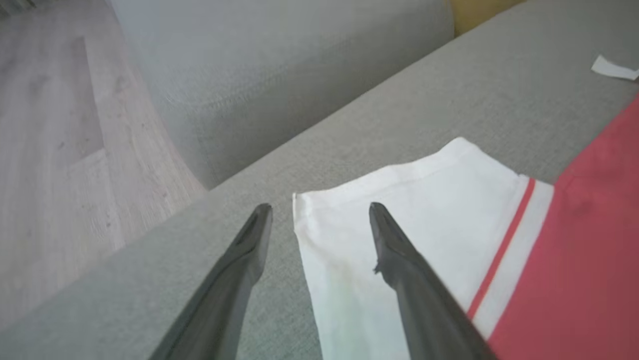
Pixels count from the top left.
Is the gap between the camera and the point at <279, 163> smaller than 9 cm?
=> No
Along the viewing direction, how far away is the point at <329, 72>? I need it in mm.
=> 368 mm from the camera.
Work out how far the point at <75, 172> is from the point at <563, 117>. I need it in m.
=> That's roughly 1.122 m.
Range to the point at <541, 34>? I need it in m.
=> Its depth is about 0.266 m.
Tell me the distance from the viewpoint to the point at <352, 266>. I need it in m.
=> Depth: 0.141 m.
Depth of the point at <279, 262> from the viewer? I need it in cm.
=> Maybe 15.0 cm.
